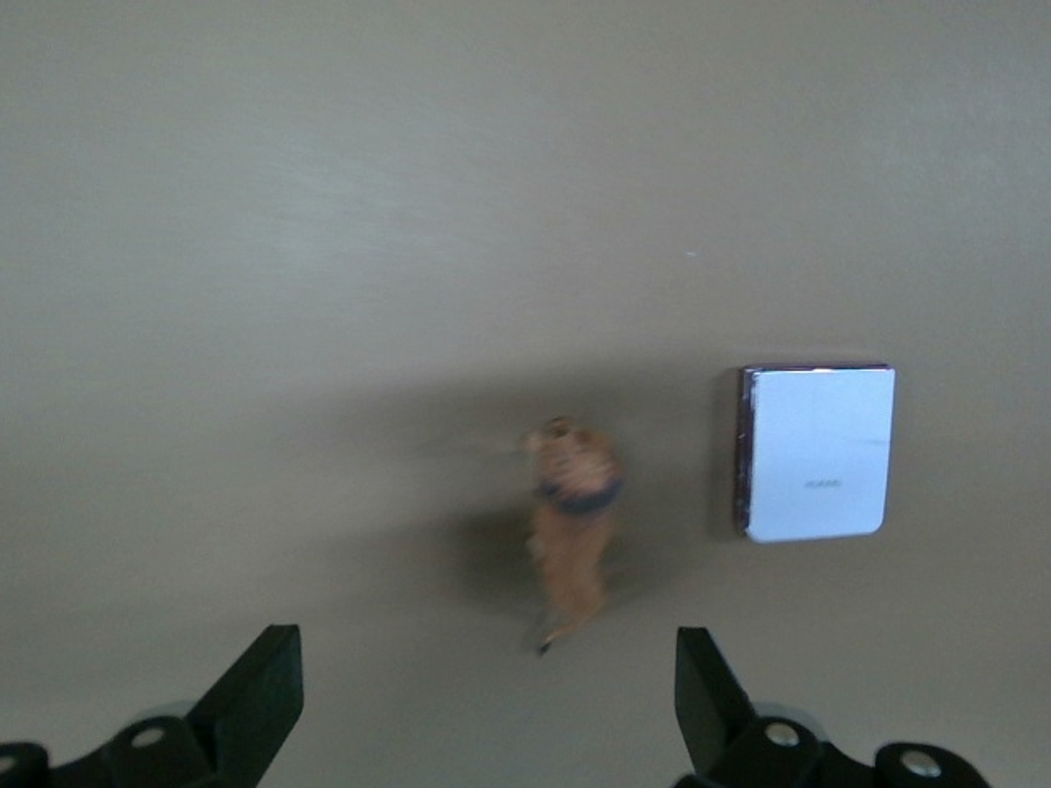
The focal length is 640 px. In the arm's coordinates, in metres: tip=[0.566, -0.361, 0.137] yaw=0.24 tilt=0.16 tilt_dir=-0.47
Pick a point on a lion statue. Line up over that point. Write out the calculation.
Lion statue: at (565, 529)
Spot straight below the gripper: (472, 471)
Gap right in the picture ≈ 0.041 m
Gap up in the picture ≈ -0.019 m
Picture right, in the arm's axes = (cos(yaw), sin(yaw)) = (cos(0.24), sin(0.24)) = (0.971, 0.238)
Picture up, in the arm's axes = (-sin(yaw), cos(yaw)) = (-0.238, 0.971)
Move = gap right × picture right + gap up × picture up = 0.041 × (0.971, 0.238) + (-0.019) × (-0.238, 0.971) = (0.044, -0.009) m
New position = tip + move = (0.566, -0.361) + (0.044, -0.009) = (0.610, -0.370) m
Length of the move = √(0.044² + (-0.009)²) = 0.045 m
Already lined up (within 0.02 m)? 0.045 ≥ 0.02, so no
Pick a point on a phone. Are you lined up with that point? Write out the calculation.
Phone: at (815, 452)
Spot straight below the gripper: (472, 471)
Gap right in the picture ≈ 0.169 m
Gap up in the picture ≈ 0.005 m
Picture right, in the arm's axes = (cos(yaw), sin(yaw)) = (cos(0.24), sin(0.24)) = (0.971, 0.238)
Picture up, in the arm's axes = (-sin(yaw), cos(yaw)) = (-0.238, 0.971)
Move = gap right × picture right + gap up × picture up = 0.169 × (0.971, 0.238) + 0.005 × (-0.238, 0.971) = (0.163, 0.045) m
New position = tip + move = (0.566, -0.361) + (0.163, 0.045) = (0.729, -0.316) m
Length of the move = √(0.163² + 0.045²) = 0.169 m
Lined up (within 0.02 m)? 0.169 ≥ 0.02, so no
